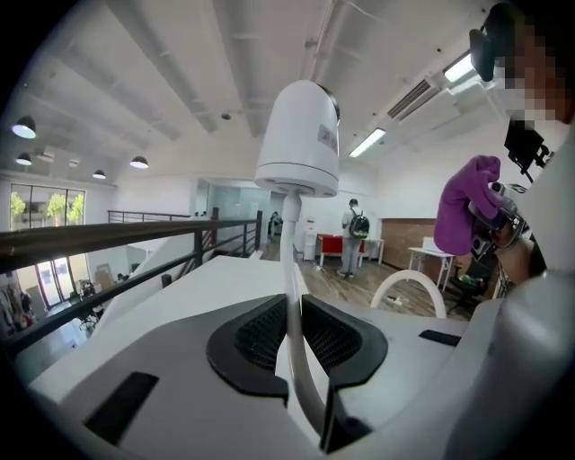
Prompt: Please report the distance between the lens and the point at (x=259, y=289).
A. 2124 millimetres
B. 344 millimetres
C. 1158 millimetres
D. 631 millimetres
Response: D

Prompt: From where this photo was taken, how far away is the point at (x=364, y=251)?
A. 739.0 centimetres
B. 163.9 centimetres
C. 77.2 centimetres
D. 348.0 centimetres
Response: D

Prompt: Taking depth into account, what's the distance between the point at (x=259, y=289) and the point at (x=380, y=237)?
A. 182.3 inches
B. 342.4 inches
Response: A

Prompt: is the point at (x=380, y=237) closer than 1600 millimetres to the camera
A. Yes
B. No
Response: B

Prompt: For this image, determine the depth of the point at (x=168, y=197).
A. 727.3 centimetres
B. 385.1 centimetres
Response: B

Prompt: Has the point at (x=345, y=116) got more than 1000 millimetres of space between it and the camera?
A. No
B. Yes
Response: B

